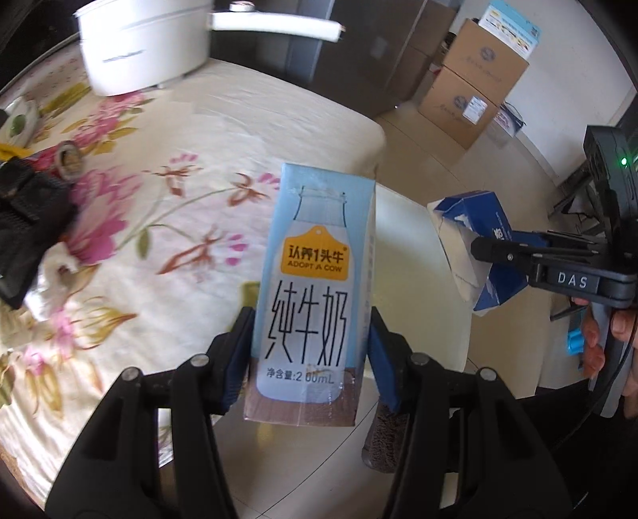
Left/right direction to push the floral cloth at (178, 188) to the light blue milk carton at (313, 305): right.
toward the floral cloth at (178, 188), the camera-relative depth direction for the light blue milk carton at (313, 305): farther
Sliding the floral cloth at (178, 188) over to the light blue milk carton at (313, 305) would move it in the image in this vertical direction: down.
